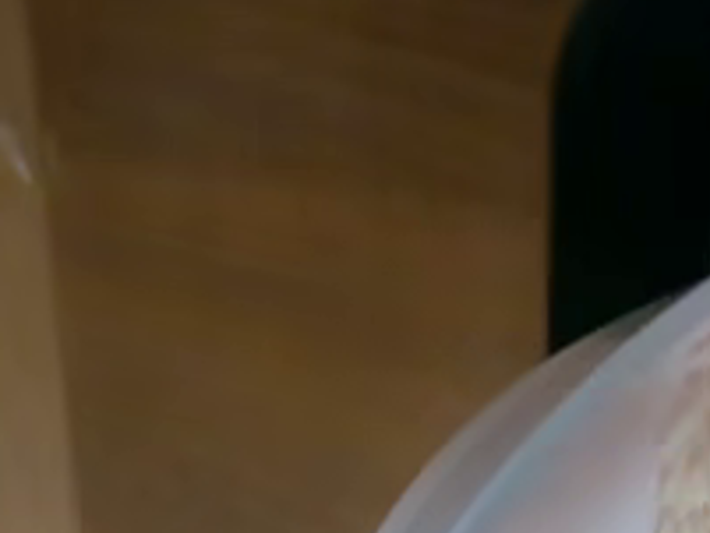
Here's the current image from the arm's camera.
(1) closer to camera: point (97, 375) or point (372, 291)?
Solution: point (372, 291)
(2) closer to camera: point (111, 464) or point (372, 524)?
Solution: point (372, 524)
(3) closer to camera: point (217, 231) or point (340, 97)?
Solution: point (340, 97)
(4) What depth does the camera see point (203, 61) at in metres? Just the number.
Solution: 0.364
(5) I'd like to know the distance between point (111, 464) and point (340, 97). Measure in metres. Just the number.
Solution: 0.208
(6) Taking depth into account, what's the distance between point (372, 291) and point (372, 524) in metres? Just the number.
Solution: 0.071
